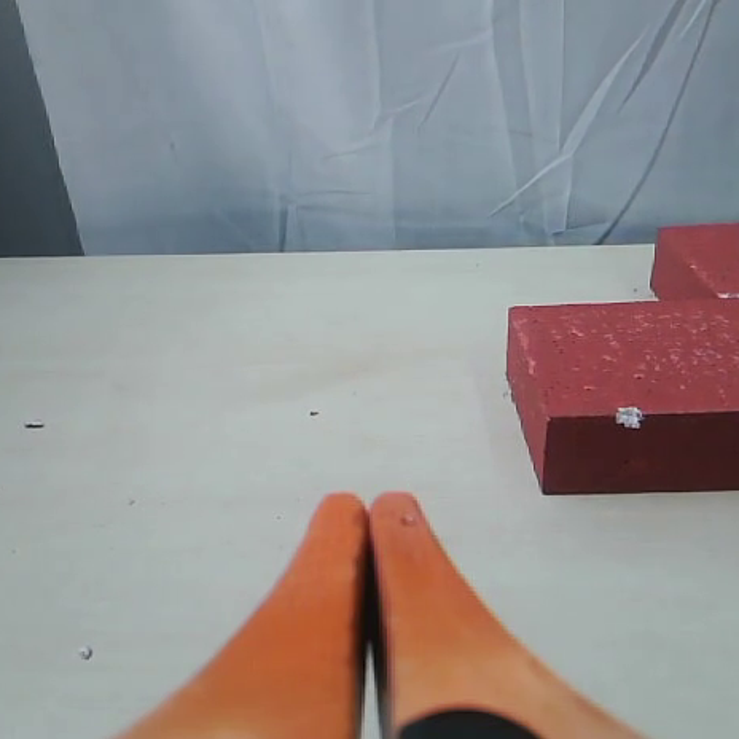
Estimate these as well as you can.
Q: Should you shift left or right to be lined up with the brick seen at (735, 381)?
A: right
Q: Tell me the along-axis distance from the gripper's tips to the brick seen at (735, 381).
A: 26.9cm
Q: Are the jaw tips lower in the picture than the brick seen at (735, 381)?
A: yes
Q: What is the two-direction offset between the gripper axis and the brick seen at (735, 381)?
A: right by 18.9cm, down by 8.6cm
